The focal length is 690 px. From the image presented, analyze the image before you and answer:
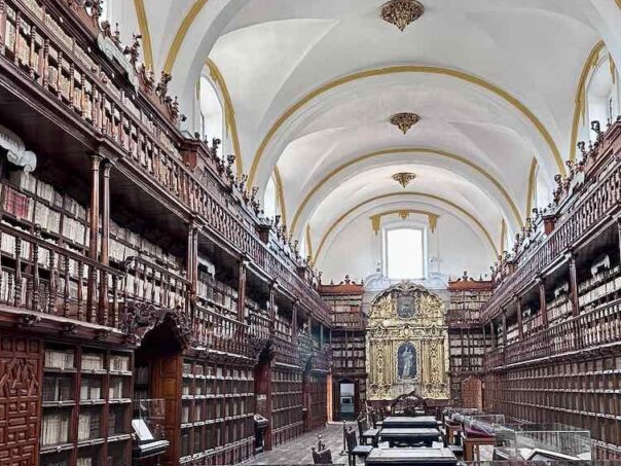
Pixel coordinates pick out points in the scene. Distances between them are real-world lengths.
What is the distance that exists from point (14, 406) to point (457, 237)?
28336 mm

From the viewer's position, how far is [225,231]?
43.4ft

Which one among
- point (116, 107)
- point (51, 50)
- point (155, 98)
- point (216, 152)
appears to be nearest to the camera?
point (51, 50)

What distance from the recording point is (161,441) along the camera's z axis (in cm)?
850

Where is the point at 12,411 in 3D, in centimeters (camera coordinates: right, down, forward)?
(-242, 147, 572)

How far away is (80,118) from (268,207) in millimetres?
16683

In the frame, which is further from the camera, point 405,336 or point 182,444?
point 405,336

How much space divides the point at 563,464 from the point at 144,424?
20.0ft

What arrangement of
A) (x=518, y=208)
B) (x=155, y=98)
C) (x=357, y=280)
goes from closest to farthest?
(x=155, y=98)
(x=518, y=208)
(x=357, y=280)

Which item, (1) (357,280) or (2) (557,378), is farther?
(1) (357,280)

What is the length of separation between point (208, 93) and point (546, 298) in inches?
392

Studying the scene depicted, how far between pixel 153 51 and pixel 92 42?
309 centimetres

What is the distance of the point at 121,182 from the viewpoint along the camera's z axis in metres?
8.81

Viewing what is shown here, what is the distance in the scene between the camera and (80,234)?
345 inches

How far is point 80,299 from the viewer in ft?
22.9

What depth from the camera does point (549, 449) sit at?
18.6ft

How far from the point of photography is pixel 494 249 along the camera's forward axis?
30894 mm

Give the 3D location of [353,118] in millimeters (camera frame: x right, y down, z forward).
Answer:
(1410, -3648, 22756)

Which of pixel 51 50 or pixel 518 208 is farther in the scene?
pixel 518 208

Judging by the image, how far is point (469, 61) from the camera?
18615 millimetres

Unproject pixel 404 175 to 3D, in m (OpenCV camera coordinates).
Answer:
(4.04, -2.42, 29.63)

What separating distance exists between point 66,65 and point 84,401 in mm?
3487

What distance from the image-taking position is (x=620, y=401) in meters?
10.3
